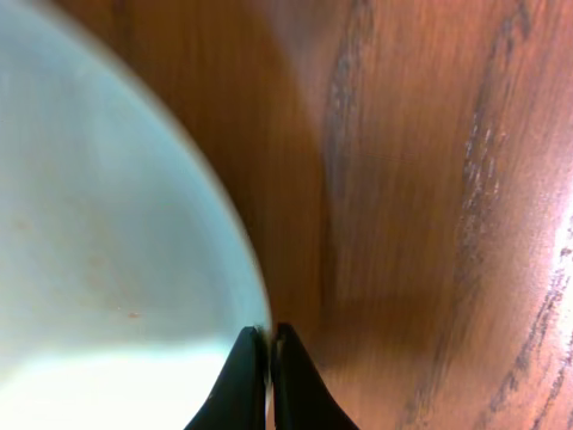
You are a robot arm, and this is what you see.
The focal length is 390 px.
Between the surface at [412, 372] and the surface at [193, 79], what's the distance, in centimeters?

8.6 centimeters

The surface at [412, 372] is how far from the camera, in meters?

0.097 meters

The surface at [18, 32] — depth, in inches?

3.1 inches

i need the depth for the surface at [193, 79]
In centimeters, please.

8.5 centimeters

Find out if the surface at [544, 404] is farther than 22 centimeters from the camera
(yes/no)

No

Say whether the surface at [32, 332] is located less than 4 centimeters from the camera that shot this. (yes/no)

No

